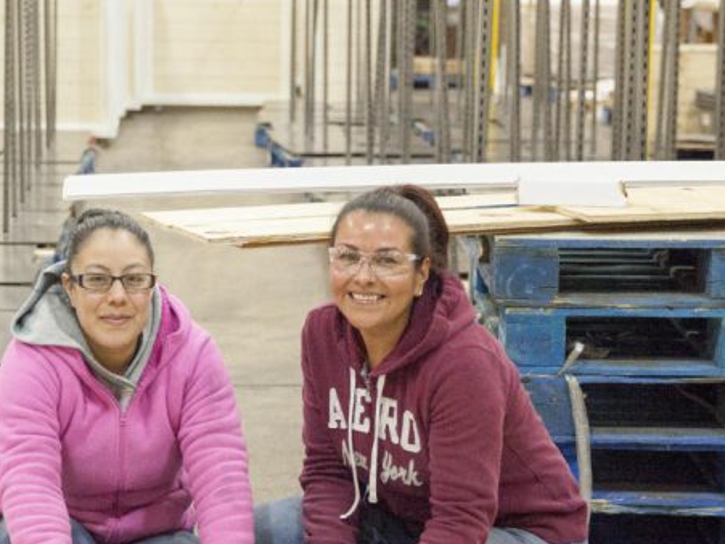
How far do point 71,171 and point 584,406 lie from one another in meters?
6.72

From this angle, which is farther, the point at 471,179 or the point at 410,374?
the point at 471,179

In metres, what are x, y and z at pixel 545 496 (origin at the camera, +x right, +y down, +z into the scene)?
(0.36, 0.45, 3.39)

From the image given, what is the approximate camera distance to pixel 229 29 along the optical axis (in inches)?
656

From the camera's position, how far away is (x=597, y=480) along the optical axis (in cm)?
415

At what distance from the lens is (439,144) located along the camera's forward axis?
9.77 m

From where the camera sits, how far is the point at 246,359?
708 centimetres

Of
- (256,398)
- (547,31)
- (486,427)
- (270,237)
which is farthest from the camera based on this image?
(547,31)

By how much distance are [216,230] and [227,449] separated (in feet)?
2.70

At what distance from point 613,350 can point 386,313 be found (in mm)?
1106

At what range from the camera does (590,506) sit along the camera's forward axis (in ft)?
13.0

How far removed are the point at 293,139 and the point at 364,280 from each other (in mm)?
8775

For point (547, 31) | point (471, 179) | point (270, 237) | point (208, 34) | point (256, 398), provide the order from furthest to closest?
point (208, 34)
point (547, 31)
point (256, 398)
point (471, 179)
point (270, 237)

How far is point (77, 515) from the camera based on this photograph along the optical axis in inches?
137

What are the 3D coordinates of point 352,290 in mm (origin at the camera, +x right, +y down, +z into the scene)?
(-18, 35, 3176)

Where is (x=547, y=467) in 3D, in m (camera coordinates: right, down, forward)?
(0.37, 0.39, 3.38)

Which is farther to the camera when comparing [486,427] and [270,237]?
[270,237]

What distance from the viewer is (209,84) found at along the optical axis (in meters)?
16.9

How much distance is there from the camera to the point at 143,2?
16364 mm

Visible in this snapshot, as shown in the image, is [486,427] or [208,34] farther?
[208,34]

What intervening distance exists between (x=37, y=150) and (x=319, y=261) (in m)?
2.01

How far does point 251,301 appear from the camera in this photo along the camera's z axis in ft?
27.3

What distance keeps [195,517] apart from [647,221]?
132 centimetres
